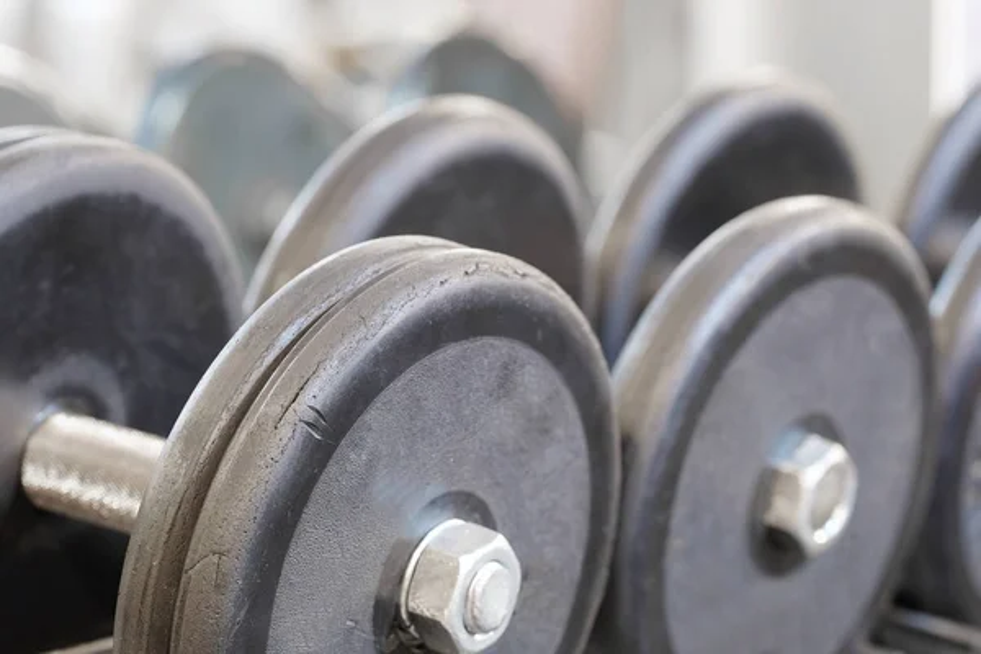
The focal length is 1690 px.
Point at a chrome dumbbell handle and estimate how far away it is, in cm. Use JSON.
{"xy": [89, 470], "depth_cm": 53.4}
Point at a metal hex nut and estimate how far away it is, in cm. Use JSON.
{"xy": [811, 492], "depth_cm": 57.7}
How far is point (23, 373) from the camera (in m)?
0.553
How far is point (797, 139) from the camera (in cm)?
79.0
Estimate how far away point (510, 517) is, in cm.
50.3
